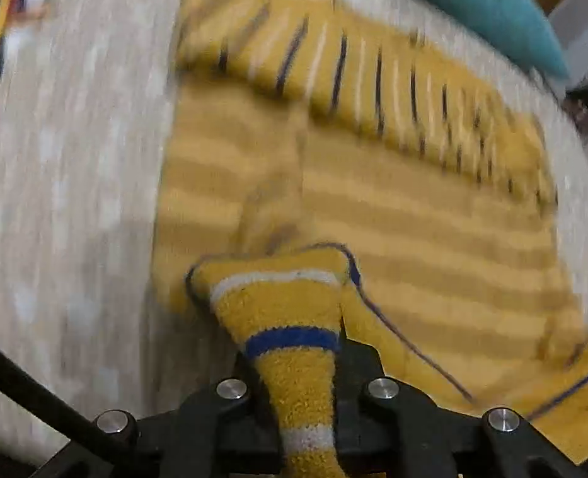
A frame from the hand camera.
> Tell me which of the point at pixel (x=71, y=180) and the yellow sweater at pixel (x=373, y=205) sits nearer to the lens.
The point at pixel (x=71, y=180).
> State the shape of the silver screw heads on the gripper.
The screw heads are round.
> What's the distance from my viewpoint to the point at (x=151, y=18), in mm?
Approximately 276 mm.
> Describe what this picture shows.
A black gripper with silver screws is holding a bunched-up part of a yellow knitted garment with dark blue and pale stripes, which is spread over a light, patterned surface.
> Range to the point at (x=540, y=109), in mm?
Approximately 554 mm.
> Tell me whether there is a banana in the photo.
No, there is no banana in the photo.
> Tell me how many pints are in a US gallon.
8 pints
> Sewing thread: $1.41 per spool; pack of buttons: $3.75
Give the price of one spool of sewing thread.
$1.41 per spool
